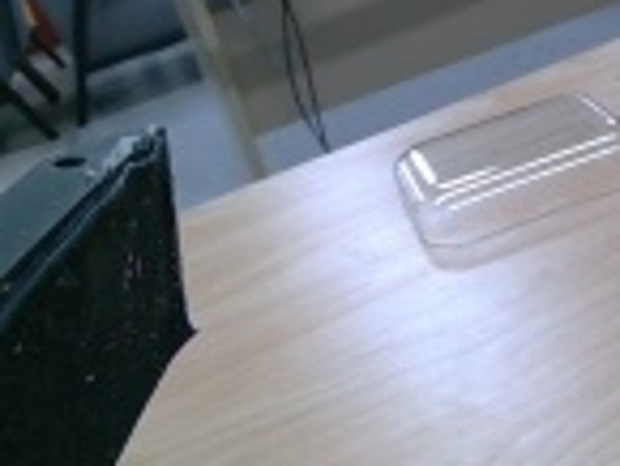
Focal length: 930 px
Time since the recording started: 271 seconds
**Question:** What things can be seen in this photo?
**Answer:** A clear plastic piece on a light wooden table, a dark object at the left edge, and some cables and dark legs in the background.

**Question:** How far does the spot at [327, 451] lie from the point of view of this shot?
**Answer:** 0.397 metres

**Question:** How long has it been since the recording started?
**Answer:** It has been 271 seconds since the recording started.

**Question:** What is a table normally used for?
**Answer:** Putting things on

**Question:** Is the spot at [301, 356] nearer to the point the photo was taken from than the point at [523, 168]? True or false?
**Answer:** True

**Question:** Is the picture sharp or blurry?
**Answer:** The picture is rather blurry and low in detail.

